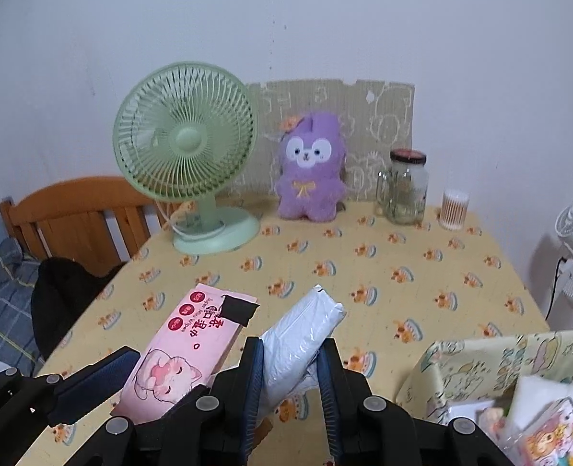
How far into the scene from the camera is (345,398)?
7.7 cm

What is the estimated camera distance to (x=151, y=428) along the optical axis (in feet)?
0.214

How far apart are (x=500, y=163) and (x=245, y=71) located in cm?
62.6

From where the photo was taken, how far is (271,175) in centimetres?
69.1

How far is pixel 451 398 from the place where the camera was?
0.200 metres

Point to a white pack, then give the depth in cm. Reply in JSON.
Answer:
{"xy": [301, 337], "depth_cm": 11.2}

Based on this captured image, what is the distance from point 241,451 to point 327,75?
2.121 feet

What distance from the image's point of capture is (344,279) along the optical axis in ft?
1.386

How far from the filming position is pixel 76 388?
0.088m

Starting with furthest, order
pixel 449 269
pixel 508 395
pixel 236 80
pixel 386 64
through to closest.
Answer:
pixel 386 64 > pixel 449 269 > pixel 236 80 > pixel 508 395

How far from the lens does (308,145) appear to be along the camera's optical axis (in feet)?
1.866

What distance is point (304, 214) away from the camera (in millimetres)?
601

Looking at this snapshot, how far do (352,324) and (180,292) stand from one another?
0.835 feet

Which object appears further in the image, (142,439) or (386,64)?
(386,64)

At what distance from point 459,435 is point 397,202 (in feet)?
1.752

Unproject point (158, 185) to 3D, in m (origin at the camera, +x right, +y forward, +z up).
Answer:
(-0.192, 0.416, 0.076)

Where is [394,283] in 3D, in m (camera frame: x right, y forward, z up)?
(0.157, 0.403, -0.070)

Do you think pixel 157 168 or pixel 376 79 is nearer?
pixel 157 168
